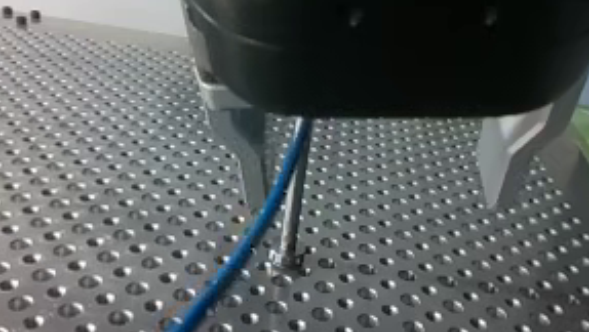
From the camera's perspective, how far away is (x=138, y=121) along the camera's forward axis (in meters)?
0.443

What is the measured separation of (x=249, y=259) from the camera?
0.986ft

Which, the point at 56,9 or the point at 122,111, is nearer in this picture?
the point at 122,111

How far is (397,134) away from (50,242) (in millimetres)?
274

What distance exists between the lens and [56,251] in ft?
0.961

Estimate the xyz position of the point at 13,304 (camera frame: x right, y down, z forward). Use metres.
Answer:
(-0.112, 0.055, 0.257)

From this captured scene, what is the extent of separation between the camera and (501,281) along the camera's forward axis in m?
0.310

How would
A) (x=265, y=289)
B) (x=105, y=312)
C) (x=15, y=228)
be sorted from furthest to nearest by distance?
1. (x=15, y=228)
2. (x=265, y=289)
3. (x=105, y=312)

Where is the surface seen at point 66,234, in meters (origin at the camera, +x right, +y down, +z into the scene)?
(-0.107, 0.033, 0.303)

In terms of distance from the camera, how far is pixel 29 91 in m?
0.471

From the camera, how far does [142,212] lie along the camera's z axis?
0.331 meters

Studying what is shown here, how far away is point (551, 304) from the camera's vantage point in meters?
0.293

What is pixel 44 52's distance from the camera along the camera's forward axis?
0.562 meters

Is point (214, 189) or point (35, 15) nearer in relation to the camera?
point (214, 189)

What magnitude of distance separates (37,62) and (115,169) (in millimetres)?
212

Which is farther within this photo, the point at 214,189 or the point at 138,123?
the point at 138,123

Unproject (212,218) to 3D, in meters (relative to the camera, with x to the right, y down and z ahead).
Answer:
(-0.043, 0.028, 0.333)

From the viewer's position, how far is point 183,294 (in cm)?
27.4

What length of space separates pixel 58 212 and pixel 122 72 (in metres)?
0.240

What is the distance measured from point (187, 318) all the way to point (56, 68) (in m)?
0.341

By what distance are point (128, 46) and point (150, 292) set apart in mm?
396

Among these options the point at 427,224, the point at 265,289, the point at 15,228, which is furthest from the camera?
the point at 427,224

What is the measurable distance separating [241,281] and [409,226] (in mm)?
112
